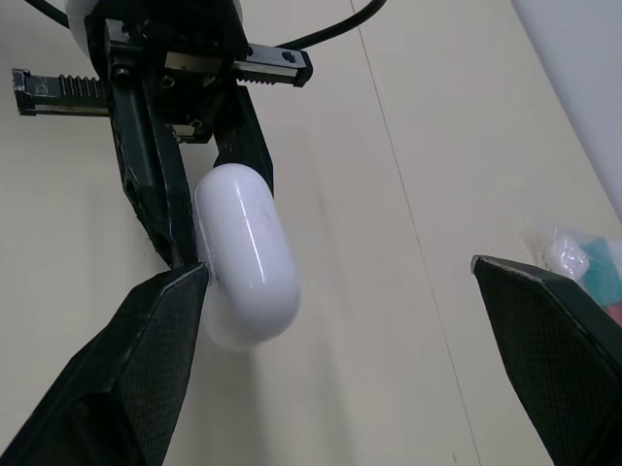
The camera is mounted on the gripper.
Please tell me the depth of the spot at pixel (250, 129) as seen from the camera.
~146 mm
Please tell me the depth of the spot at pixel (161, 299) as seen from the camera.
~71 mm
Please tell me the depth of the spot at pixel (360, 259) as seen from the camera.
~307 mm
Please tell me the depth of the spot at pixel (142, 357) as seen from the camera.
~63 mm
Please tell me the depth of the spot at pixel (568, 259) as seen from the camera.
~405 mm
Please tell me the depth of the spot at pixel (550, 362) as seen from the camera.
~69 mm
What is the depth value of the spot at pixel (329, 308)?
~276 mm
